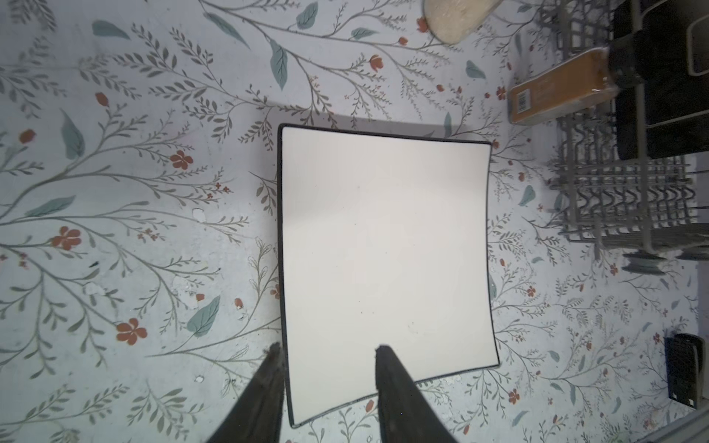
So how far away from us is the point at (494, 273) in this picture?
From where the picture was taken, the point at (494, 273) is about 30.3cm away.
So how far away from us is the point at (263, 67) in this picture?
From where the picture was taken, the point at (263, 67) is about 21.9cm away.
So how far away from us is the point at (447, 151) in this picture?
From where the picture was taken, the point at (447, 151) is about 24.5cm away.
